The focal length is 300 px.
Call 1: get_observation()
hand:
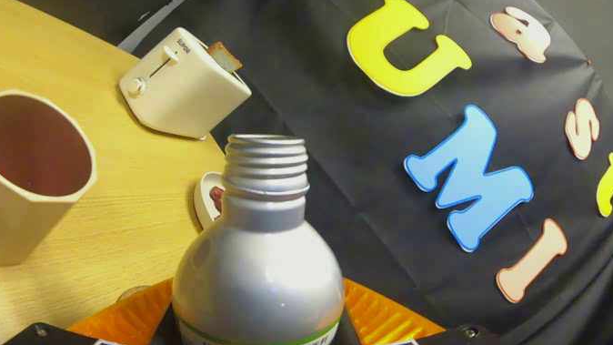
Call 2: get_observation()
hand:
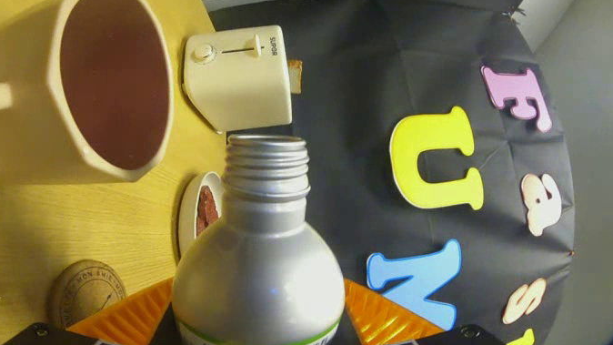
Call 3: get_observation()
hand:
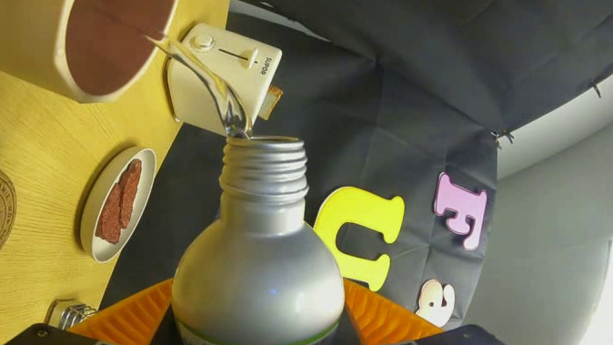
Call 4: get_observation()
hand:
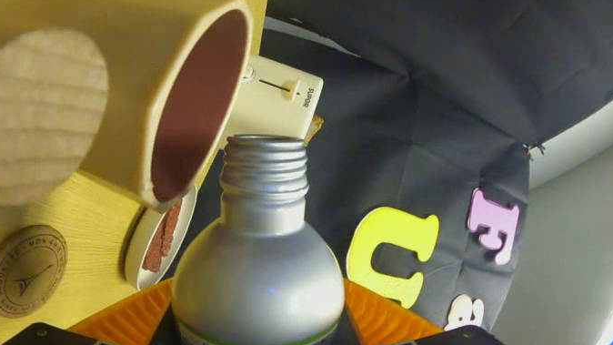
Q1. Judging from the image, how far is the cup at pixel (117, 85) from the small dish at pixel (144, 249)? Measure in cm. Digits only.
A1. 29.5

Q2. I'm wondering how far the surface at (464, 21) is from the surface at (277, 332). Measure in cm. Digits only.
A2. 98.0

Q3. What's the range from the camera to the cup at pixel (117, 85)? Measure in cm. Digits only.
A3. 5.4

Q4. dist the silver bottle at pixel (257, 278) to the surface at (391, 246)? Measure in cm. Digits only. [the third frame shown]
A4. 81.1

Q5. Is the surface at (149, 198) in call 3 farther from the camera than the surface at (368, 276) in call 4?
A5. No

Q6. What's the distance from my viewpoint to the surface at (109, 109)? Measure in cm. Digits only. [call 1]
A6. 37.8

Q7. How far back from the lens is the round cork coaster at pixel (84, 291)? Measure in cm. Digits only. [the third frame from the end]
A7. 13.8

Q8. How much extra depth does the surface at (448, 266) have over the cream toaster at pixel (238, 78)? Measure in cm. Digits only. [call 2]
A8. 28.3

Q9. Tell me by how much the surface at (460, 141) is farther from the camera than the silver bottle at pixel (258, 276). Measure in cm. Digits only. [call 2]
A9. 66.1

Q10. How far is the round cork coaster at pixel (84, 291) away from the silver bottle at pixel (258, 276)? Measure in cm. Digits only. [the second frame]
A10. 14.5

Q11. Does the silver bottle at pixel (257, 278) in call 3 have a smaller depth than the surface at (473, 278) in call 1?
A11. Yes

